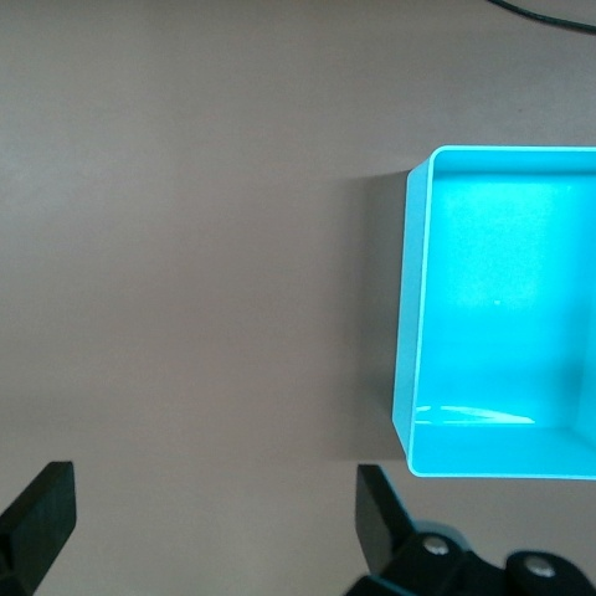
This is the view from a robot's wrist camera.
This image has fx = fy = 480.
* **the bin at (x=412, y=312) sideways correction (inches; count left as positive):** -7.1
* **forward reach from the gripper tips to the bin at (x=412, y=312) (inches):** 13.1
